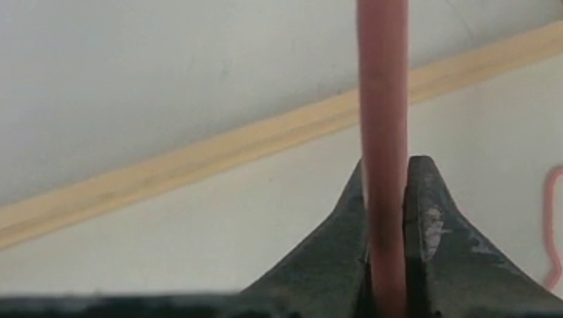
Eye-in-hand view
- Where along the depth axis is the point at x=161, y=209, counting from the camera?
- about 461 millimetres
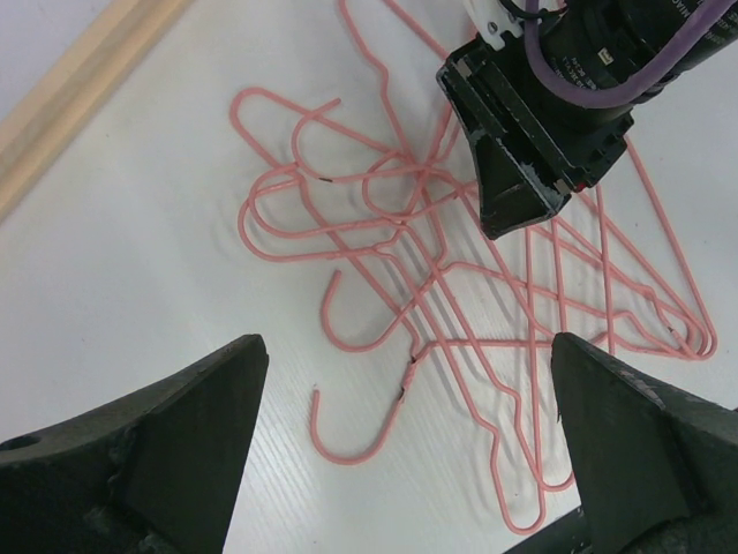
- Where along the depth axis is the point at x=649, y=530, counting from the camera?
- about 83 millimetres
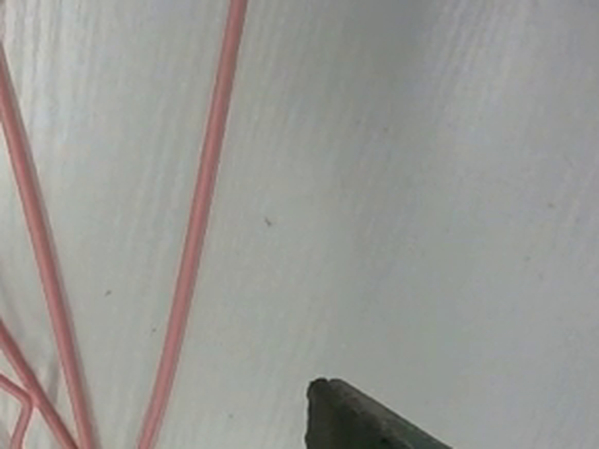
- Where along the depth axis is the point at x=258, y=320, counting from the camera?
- about 299 millimetres
